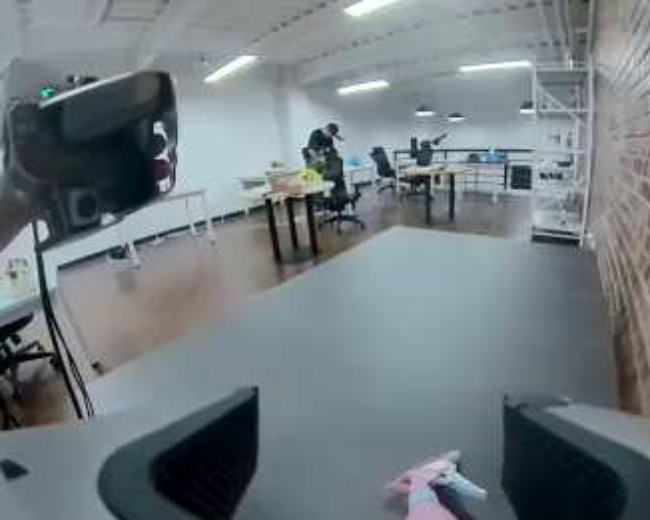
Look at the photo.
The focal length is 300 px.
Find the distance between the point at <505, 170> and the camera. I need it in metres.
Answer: It's about 4.741 m away.
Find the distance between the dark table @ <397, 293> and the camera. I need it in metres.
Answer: It's about 0.751 m away.
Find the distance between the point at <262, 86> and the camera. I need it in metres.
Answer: It's about 5.575 m away.
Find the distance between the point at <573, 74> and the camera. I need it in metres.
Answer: It's about 2.071 m away.
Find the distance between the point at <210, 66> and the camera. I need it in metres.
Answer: It's about 4.818 m away.
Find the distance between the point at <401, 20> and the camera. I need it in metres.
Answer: It's about 3.538 m away.
